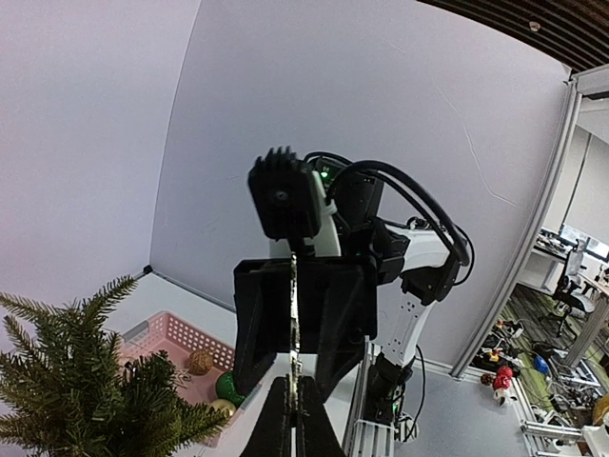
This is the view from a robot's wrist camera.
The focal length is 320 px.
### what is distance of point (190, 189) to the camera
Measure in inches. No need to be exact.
Approximately 36 inches.

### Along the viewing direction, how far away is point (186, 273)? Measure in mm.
Approximately 989 millimetres.

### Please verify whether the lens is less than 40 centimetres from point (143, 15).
No.

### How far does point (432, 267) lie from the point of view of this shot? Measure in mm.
Approximately 510 millimetres.

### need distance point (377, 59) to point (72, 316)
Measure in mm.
Approximately 775 millimetres.

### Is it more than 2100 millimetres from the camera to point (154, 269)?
No.

